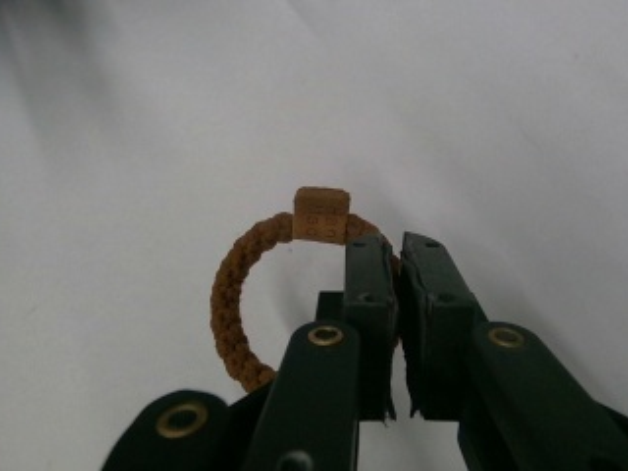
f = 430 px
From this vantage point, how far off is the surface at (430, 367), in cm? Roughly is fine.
7cm
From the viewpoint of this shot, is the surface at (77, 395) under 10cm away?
nope
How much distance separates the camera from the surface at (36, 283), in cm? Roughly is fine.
18cm
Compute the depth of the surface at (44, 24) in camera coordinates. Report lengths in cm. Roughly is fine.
24cm
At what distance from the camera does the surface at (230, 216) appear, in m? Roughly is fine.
0.17m
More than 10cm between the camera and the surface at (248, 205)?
yep
